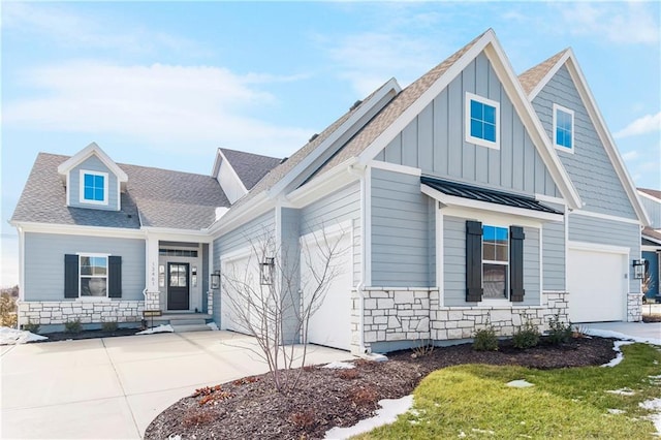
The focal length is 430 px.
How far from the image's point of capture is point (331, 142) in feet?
34.2

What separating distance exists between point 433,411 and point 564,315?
6.98m

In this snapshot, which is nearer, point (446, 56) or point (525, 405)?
point (525, 405)

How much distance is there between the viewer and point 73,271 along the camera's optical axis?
44.6 feet

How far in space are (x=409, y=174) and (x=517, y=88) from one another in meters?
3.47

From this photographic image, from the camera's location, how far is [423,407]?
4.75 m

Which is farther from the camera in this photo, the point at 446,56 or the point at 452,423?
the point at 446,56

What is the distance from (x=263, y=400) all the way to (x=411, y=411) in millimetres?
1640

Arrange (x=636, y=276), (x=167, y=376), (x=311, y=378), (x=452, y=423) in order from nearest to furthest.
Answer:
(x=452, y=423)
(x=311, y=378)
(x=167, y=376)
(x=636, y=276)

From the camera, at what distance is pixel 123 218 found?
1474cm

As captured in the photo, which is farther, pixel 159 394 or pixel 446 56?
pixel 446 56

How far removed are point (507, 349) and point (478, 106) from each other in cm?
495

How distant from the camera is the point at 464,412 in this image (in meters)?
4.53

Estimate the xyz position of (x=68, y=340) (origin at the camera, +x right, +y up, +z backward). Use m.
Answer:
(-7.17, -3.30, -11.75)

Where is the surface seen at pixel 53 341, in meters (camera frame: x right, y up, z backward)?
(-7.53, -3.29, -11.64)

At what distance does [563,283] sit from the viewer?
10.1 metres

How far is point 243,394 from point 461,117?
6734 mm

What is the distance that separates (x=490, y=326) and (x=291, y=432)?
5.55m

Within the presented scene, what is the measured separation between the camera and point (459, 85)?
29.0 ft

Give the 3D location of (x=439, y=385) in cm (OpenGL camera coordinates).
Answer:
(137, -209, -540)

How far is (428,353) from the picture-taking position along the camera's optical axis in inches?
285

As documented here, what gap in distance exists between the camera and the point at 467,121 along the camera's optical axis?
8.92 m

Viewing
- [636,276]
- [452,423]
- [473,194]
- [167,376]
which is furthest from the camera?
[636,276]
